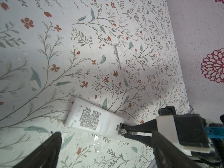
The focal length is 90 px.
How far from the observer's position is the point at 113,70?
25.3 centimetres

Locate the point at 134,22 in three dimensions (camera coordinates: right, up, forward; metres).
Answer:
(0.082, 0.212, 0.347)

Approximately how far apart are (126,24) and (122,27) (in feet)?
0.089

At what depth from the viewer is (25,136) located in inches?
5.20

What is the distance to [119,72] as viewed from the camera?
0.266 metres

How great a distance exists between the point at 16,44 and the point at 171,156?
22.7 centimetres

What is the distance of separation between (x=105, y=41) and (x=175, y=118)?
0.726 ft

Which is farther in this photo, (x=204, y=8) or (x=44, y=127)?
(x=204, y=8)

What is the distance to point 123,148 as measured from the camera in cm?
24.3

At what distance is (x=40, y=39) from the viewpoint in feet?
0.516

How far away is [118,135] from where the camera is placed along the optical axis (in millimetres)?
212

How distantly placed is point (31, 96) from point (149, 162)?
35.8cm

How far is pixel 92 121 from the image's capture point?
0.588 ft

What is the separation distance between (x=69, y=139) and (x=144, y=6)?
0.514 meters

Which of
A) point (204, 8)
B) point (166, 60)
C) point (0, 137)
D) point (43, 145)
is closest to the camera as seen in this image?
point (43, 145)

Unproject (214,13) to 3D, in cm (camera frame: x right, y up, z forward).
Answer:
(52.1, 33.7, 50.3)

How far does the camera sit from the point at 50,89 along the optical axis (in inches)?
6.23

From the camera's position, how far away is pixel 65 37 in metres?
0.184

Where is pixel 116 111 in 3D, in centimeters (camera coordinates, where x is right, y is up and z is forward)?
(1.0, -6.5, 24.3)

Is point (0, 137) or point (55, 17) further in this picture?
point (55, 17)

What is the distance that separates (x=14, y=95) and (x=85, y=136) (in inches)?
5.28

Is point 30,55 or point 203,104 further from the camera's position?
point 203,104

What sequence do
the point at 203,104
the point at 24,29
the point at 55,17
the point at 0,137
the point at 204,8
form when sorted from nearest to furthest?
the point at 0,137, the point at 24,29, the point at 55,17, the point at 204,8, the point at 203,104
